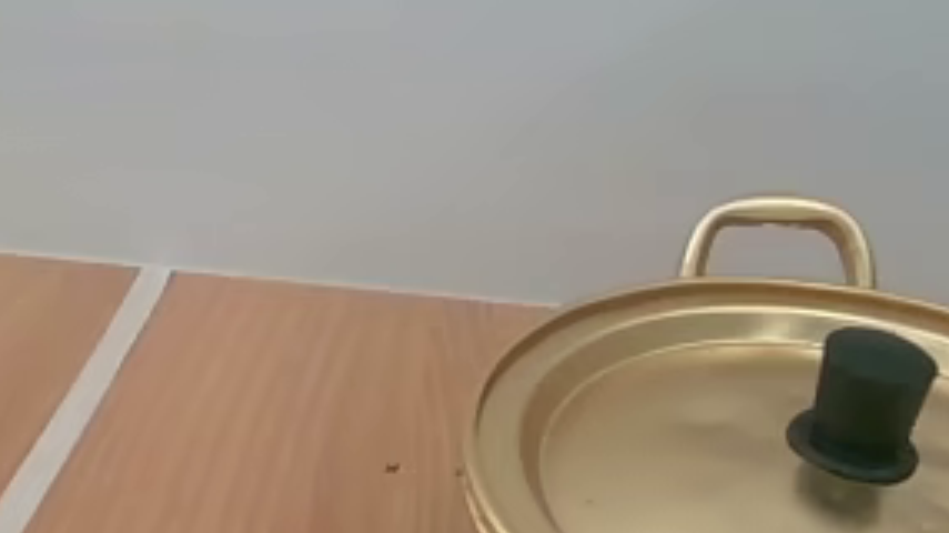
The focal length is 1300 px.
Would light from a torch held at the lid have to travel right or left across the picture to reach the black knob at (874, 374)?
right
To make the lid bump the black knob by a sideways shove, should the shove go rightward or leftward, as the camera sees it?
rightward
